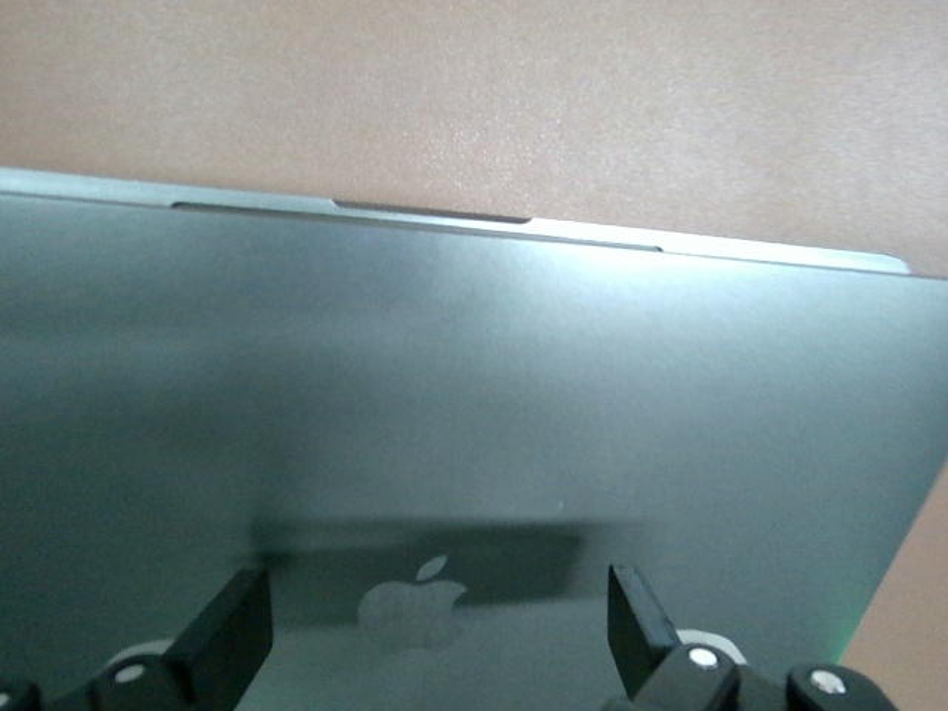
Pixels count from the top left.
closest to claw, the laptop or the dark apple logo: dark apple logo
